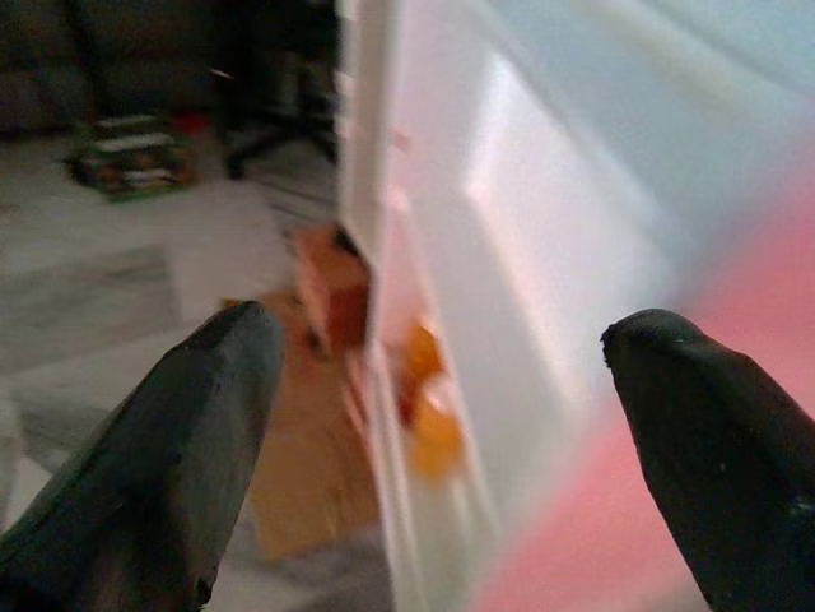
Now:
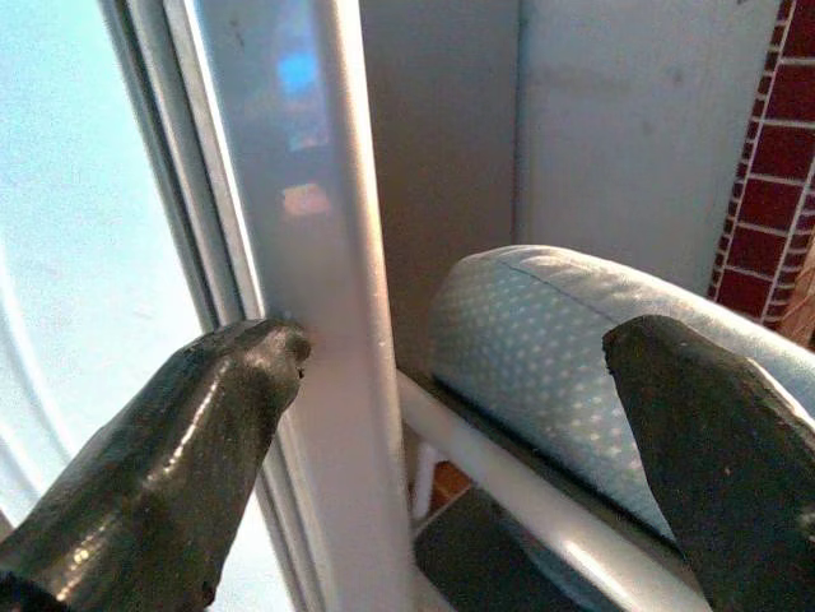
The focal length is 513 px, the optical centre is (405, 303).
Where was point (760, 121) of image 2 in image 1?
out of view
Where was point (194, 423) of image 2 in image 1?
moved
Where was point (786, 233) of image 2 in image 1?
out of view
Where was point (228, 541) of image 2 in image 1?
on the gripper
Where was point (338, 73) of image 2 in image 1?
moved
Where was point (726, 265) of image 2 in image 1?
out of view
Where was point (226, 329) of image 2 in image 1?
moved
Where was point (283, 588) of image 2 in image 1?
out of view
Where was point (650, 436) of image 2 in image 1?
on the gripper
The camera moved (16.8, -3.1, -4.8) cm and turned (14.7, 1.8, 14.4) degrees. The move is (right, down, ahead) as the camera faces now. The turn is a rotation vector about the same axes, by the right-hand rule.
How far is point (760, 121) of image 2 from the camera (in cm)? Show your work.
In image 1: out of view, so can't triangulate
Depth by eye ≈ 49.1 cm
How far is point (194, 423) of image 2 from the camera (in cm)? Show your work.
In image 1: it moved, so can't triangulate
Depth by eye ≈ 6.7 cm
